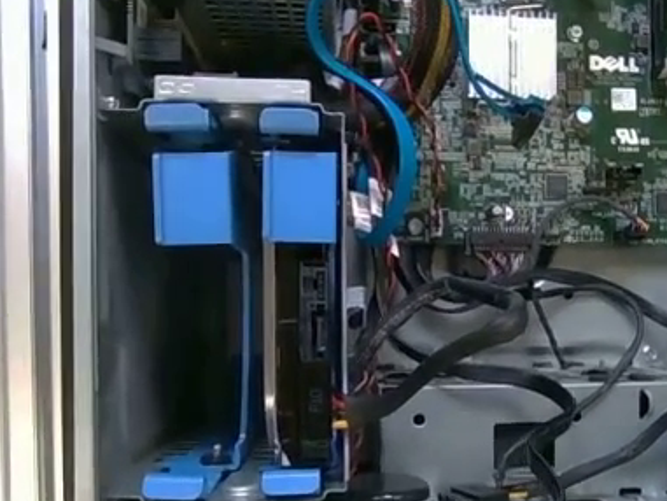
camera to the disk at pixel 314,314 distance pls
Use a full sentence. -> The z-distance from the camera to the disk at pixel 314,314 is 205 millimetres.
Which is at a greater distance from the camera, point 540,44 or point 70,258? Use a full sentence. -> For point 540,44 versus point 70,258, the deeper object is point 540,44.
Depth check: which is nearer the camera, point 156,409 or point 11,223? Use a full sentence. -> Between point 11,223 and point 156,409, the nearer to the camera turns out to be point 156,409.
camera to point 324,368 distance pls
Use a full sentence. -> In this image, the depth of point 324,368 is roughly 197 millimetres.
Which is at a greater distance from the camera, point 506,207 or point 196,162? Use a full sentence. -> When point 506,207 and point 196,162 are compared by camera distance, the farther is point 506,207.
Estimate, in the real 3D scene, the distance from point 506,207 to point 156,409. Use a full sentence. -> The Euclidean distance from point 506,207 to point 156,409 measures 189 millimetres.
